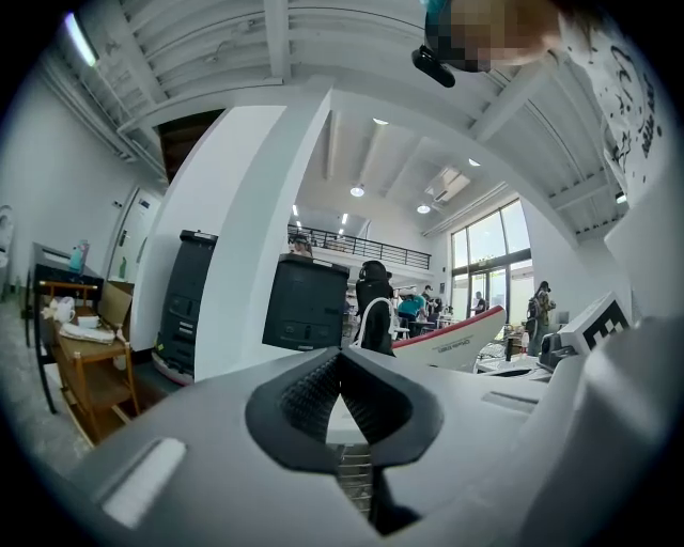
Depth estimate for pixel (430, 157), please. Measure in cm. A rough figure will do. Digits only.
437
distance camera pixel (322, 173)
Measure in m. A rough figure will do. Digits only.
6.23
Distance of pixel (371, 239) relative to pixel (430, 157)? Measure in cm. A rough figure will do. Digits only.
382
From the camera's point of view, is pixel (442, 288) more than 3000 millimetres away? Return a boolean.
true
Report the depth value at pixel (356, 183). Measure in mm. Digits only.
6510
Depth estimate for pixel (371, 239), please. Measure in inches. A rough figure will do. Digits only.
264
